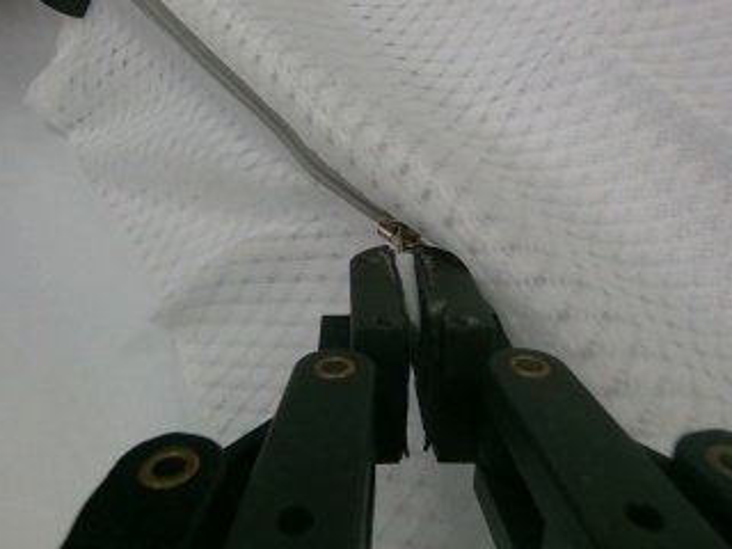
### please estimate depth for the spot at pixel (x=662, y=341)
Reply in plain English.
From where the picture was taken, the spot at pixel (x=662, y=341) is about 10.8 cm away.

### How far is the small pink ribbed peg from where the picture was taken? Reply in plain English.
I can't tell, because I don't see any small pink ribbed peg.

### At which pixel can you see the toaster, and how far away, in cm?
I don't see any toaster in this image.

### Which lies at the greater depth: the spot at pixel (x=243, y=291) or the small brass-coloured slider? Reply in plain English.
Measured from the camera, the farther of the spot at pixel (x=243, y=291) and the small brass-coloured slider is the spot at pixel (x=243, y=291).

